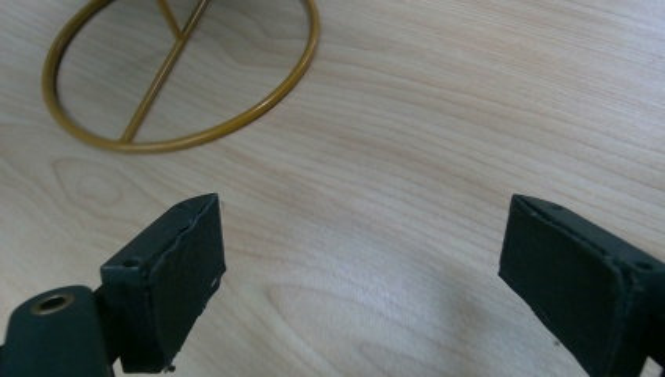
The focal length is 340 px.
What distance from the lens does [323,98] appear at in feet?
0.58

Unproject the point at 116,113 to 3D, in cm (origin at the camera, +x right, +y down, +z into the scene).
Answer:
(-11.4, -3.9, 18.0)

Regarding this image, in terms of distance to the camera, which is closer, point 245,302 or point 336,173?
point 245,302

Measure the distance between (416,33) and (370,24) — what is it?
0.03 m

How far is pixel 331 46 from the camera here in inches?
7.63

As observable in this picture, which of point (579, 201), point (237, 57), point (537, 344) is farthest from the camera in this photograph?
point (237, 57)

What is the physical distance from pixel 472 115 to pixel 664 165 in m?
0.08

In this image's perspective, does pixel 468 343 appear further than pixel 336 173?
No

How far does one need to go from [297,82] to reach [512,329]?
148mm

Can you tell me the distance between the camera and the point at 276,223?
0.15m

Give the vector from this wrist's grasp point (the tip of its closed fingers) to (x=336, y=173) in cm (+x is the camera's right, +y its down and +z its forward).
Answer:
(-0.7, -1.3, 4.3)

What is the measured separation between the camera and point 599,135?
15.4 cm

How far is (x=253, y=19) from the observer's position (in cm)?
20.9

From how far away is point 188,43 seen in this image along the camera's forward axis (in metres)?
0.20

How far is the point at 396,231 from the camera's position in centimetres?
14.0

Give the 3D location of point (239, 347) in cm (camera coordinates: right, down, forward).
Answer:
(-3.4, 5.9, 12.5)

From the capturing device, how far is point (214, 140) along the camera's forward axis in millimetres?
168

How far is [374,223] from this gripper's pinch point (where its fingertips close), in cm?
3.3

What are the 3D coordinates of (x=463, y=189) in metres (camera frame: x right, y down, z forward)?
(0.057, 0.000, 0.147)

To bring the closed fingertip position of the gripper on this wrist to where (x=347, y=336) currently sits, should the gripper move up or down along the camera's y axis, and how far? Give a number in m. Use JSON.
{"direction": "down", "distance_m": 0.047}

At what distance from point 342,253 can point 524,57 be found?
143 millimetres

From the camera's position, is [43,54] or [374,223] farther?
[43,54]

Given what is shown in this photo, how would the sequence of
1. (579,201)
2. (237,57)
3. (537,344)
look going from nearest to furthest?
1. (537,344)
2. (579,201)
3. (237,57)

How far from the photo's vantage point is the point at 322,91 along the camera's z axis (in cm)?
17.8

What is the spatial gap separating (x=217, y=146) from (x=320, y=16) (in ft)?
0.35

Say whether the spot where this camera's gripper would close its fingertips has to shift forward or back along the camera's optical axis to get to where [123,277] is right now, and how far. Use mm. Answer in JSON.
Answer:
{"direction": "back", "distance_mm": 53}

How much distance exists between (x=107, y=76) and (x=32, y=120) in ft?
0.15
